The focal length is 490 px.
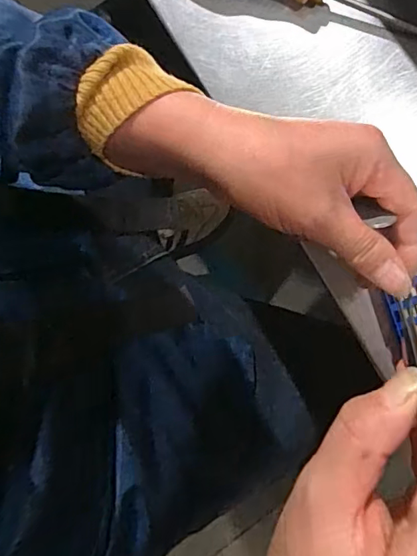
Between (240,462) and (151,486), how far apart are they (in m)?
0.08

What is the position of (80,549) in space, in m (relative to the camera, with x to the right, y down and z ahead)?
(-0.074, 0.161, 0.409)

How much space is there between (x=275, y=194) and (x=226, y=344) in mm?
297

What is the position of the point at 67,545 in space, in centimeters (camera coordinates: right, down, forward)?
(-8.0, 15.2, 39.6)

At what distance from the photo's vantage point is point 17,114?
232mm

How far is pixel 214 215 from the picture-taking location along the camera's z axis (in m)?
0.83

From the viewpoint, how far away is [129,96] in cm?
23.3

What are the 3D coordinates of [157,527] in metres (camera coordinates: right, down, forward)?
(-0.030, 0.176, 0.470)

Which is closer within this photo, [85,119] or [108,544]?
[85,119]

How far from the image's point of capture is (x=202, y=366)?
1.576ft

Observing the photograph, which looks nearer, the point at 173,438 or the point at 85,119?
the point at 85,119

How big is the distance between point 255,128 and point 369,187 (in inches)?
2.48

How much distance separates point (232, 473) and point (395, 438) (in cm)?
31.0

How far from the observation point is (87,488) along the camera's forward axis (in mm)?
408

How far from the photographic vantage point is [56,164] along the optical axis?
0.26 metres

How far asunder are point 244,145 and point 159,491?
1.046 ft

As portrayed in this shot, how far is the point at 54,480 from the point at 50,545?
3.5 cm

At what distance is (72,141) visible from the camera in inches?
9.88

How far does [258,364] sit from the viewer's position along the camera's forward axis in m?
0.53

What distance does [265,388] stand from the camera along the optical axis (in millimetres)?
519
